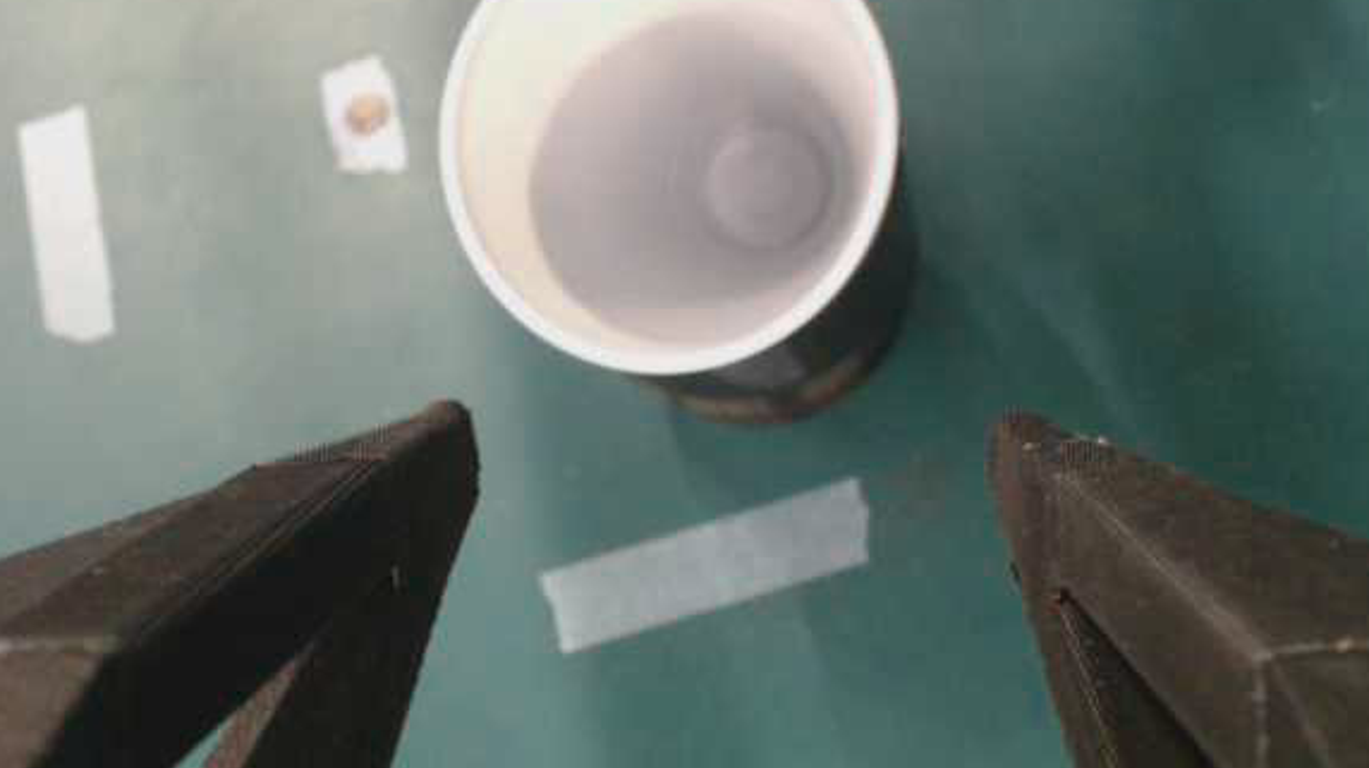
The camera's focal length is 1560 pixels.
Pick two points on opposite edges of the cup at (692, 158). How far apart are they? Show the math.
True span ≈ 8.0 cm
Edges: (443, 179), (901, 141)
Span in pixels = √((901 - 443)² + (179 - 141)²) = 460 px
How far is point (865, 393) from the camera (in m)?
0.33
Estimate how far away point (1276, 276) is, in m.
0.32
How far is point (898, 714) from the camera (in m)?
0.32
